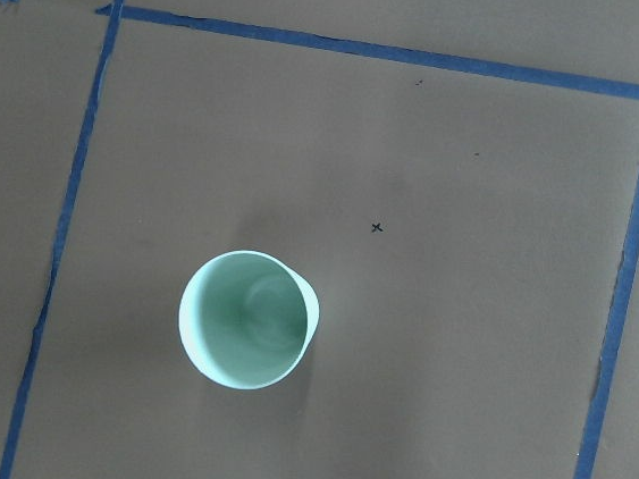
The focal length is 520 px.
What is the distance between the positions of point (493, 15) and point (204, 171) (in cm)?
23.2

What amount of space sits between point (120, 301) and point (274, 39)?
8.86 inches

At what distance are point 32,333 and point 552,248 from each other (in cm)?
38.5

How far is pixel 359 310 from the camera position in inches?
14.32

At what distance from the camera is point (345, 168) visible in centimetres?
37.3

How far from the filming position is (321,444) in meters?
0.361

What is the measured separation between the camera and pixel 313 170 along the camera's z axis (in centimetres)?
37.7

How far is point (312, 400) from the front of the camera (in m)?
0.365

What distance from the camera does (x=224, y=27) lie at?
1.304 ft

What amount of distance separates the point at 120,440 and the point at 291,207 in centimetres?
21.3

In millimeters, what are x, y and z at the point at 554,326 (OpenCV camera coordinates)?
(155, 57, 340)

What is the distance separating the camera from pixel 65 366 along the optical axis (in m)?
0.400

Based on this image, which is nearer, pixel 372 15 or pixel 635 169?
pixel 635 169

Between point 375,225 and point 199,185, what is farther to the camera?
point 199,185

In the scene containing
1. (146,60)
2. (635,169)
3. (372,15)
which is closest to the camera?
(635,169)

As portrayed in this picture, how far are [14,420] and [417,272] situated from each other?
12.76 inches

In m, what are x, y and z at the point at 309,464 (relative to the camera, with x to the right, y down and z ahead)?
(-0.007, 0.157, 0.362)

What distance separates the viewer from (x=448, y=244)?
35.7 cm

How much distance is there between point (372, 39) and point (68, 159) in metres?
0.248

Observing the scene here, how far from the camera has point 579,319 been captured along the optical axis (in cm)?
33.8

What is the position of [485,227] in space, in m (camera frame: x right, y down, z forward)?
(0.112, -0.008, 0.353)

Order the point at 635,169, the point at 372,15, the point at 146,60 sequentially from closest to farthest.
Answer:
the point at 635,169
the point at 372,15
the point at 146,60

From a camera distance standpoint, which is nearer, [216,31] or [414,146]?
[414,146]
